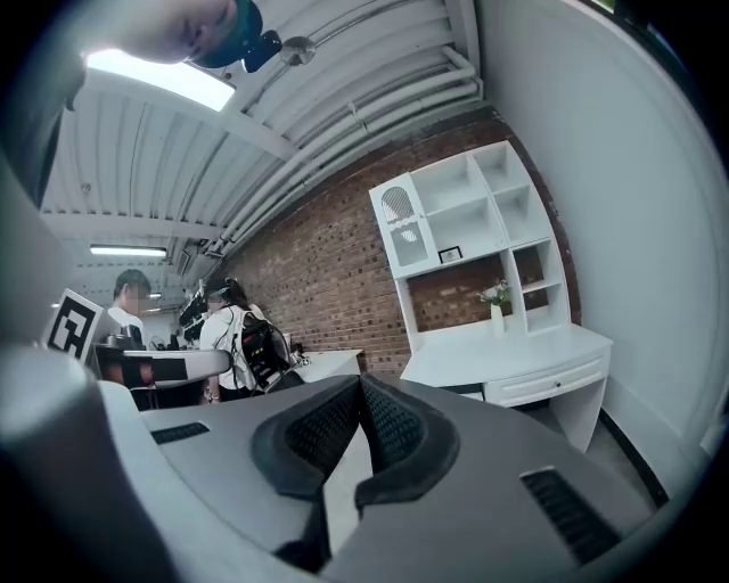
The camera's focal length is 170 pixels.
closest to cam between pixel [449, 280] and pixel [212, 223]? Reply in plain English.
Between pixel [449, 280] and pixel [212, 223], the lens is nearest to pixel [449, 280].
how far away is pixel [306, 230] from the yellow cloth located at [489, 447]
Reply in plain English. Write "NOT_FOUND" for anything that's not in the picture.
NOT_FOUND
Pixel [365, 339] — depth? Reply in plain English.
In this image, the depth of pixel [365, 339] is roughly 153 cm.
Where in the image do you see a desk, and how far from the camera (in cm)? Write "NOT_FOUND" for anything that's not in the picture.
[513, 359], 59 cm
